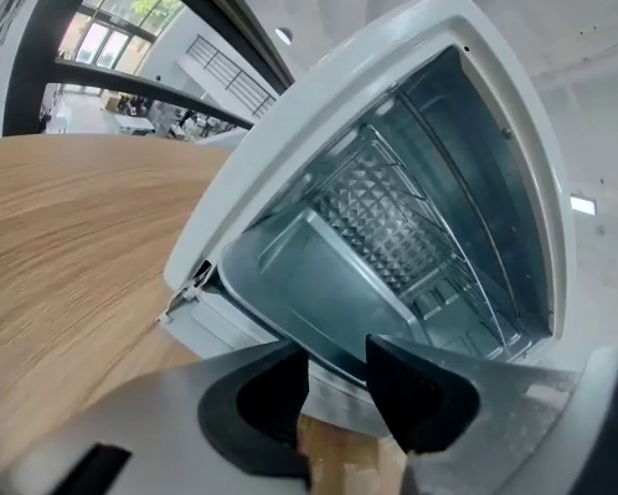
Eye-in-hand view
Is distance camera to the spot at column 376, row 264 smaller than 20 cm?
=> no
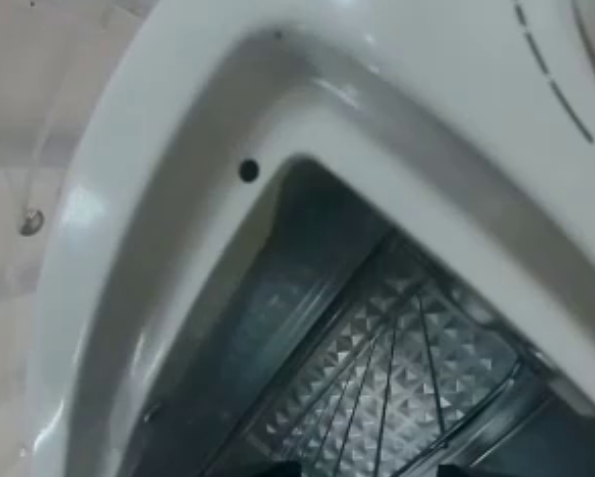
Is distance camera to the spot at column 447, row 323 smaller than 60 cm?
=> yes
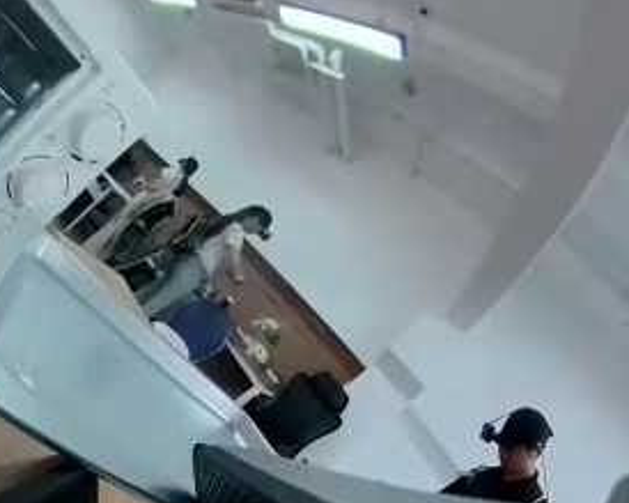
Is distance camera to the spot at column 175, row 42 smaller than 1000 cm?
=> yes
